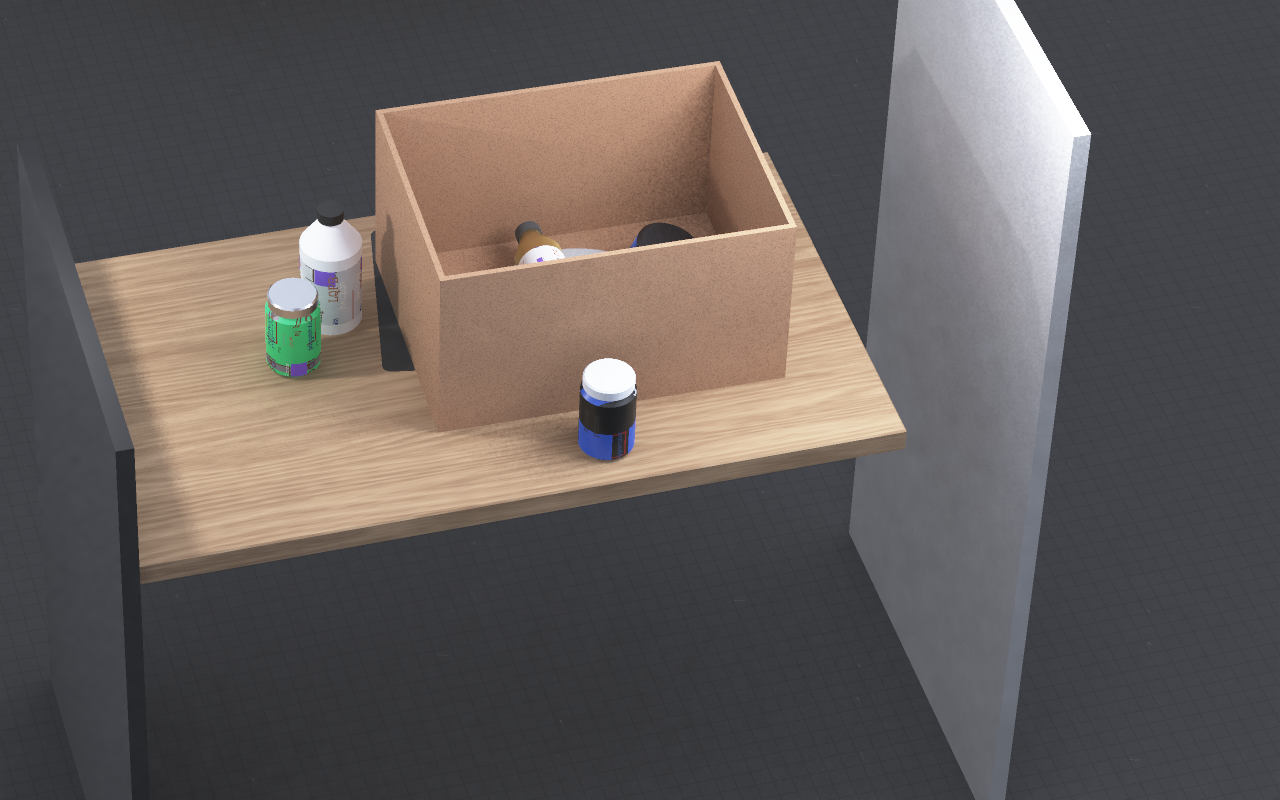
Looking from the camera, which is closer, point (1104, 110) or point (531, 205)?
point (531, 205)

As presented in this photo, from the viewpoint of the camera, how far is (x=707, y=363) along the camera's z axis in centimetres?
533.2

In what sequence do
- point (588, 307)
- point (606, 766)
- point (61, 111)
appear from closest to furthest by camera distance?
point (588, 307)
point (606, 766)
point (61, 111)

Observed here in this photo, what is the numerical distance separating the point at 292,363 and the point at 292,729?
0.70 metres

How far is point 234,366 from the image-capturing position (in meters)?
5.36

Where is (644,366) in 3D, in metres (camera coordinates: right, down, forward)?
(0.005, -0.037, 5.308)

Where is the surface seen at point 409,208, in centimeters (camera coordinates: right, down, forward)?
(-25.2, -20.9, 524.9)

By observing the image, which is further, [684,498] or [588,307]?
[684,498]

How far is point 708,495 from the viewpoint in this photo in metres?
6.21

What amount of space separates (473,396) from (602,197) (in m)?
0.37

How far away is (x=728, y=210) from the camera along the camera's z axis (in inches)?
215.83

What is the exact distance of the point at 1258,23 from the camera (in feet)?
22.97

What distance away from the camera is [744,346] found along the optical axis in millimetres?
5330

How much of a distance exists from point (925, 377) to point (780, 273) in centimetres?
51.5

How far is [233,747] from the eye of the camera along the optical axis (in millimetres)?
5845

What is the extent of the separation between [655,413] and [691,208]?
344mm

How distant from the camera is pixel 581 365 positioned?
5281mm
